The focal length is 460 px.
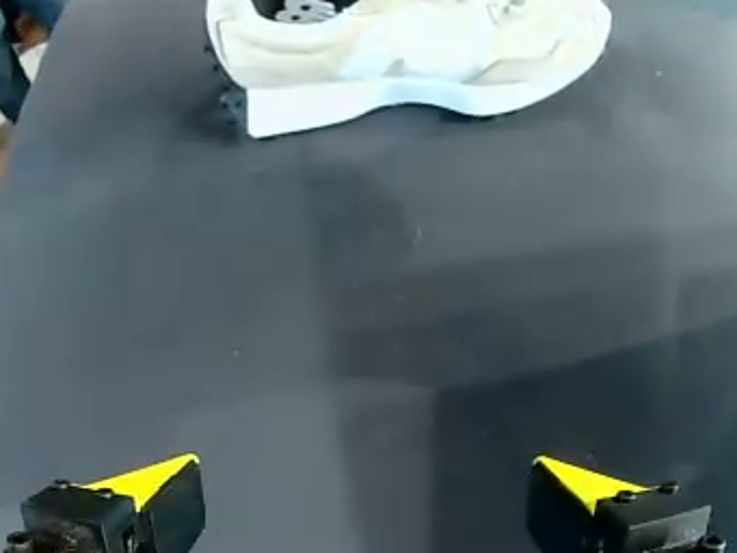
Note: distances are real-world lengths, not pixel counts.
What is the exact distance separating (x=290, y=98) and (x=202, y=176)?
8.3 cm

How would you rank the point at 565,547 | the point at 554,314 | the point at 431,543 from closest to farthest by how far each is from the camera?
1. the point at 565,547
2. the point at 431,543
3. the point at 554,314

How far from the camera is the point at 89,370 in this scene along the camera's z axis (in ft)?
0.835

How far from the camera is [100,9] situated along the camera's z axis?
0.394 meters

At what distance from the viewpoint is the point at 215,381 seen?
0.816ft

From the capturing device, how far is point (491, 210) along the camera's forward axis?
273mm

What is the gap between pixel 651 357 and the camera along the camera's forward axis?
235mm

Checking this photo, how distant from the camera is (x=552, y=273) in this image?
0.257 m

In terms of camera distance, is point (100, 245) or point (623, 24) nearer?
point (100, 245)

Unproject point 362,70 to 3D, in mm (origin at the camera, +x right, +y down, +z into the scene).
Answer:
(-4, -123, 252)

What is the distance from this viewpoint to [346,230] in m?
0.274

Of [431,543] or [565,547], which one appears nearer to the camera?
[565,547]

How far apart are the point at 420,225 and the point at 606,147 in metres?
0.152

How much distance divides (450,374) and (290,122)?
0.189 meters

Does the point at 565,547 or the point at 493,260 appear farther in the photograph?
the point at 493,260

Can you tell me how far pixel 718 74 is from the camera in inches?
12.20

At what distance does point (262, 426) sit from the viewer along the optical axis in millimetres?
239

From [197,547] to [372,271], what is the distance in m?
0.195

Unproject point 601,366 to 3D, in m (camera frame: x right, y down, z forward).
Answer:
(0.136, 0.051, 0.237)

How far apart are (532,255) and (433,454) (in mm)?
130

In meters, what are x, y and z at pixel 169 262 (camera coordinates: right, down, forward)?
(-0.129, -0.010, 0.276)

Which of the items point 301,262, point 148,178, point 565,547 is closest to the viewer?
point 565,547
